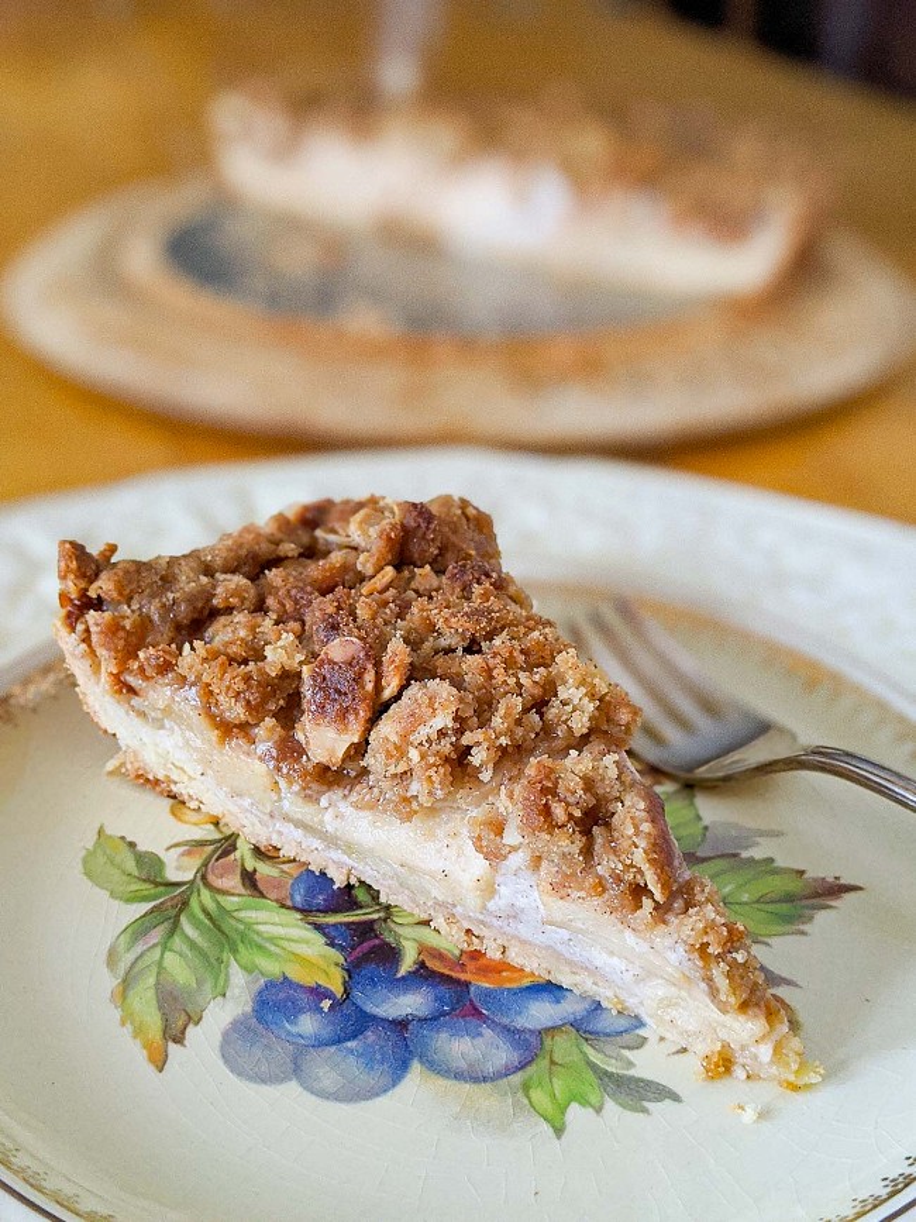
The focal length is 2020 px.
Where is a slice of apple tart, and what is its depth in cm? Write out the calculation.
Location: (417, 750)
Endpoints: (62, 547), (812, 1071)
Apparent size = sqrt((812 - 62)**2 + (1071 - 547)**2) = 915 px
True size ~ 11.5 cm
Depth = focal length * true size / apparent size = 2020 * 11.5 / 915 = 25.4 cm
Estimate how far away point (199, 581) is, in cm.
26.7
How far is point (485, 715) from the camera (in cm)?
24.9
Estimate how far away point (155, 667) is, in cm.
25.9
